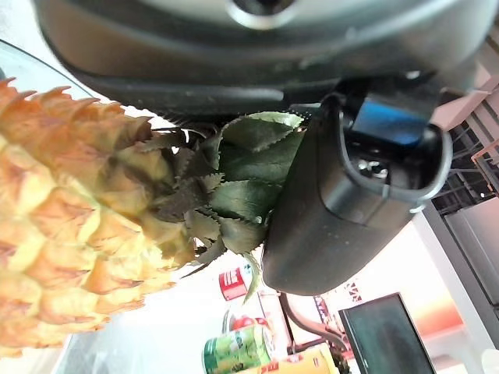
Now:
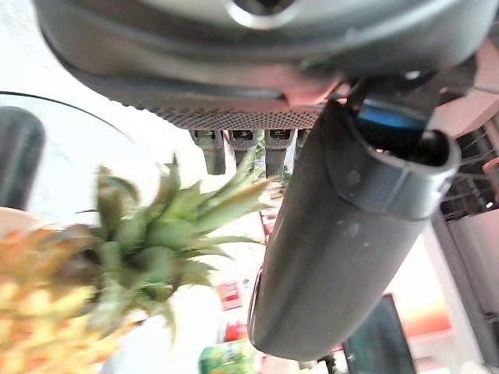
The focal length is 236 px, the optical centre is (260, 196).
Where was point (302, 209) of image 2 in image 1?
on the gripper
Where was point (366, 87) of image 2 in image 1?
on the gripper
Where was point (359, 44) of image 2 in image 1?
on the gripper
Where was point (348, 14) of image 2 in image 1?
on the gripper
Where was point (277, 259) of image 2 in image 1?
on the gripper
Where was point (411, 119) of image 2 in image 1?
on the gripper
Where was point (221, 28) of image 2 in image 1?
on the gripper
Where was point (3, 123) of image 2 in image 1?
out of view
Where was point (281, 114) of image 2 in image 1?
moved
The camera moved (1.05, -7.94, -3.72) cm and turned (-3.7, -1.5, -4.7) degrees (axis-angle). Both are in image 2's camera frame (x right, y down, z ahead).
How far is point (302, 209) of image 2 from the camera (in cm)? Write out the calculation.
Same point in image 1: it moves with the camera, so can't triangulate
Depth: about 6.5 cm
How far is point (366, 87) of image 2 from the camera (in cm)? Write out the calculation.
Same point in image 1: it moves with the camera, so can't triangulate
Depth: about 4.9 cm
